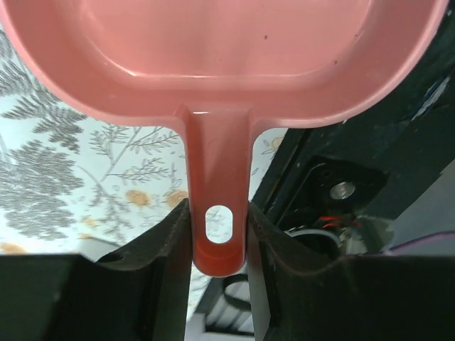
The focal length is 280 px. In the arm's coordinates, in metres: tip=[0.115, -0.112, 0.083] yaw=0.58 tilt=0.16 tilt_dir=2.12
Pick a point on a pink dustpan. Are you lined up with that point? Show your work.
Pink dustpan: at (220, 71)
Where the gripper would land: (219, 206)
Error right in the picture ≈ 0.000 m
Error up in the picture ≈ 0.062 m
Picture right, in the arm's axes = (cos(yaw), sin(yaw)) = (cos(0.58), sin(0.58)) = (0.836, 0.548)
Picture up, in the arm's axes = (-sin(yaw), cos(yaw)) = (-0.548, 0.836)
Move = error right · picture right + error up · picture up = 0.000 · (0.836, 0.548) + 0.062 · (-0.548, 0.836) = (-0.034, 0.052) m
Target = tip + move = (0.115, -0.112) + (-0.034, 0.052) = (0.081, -0.060) m
Length of the move = √((-0.034)² + 0.052²) = 0.062 m
Lined up (within 0.02 m)? 0.062 ≥ 0.02, so no
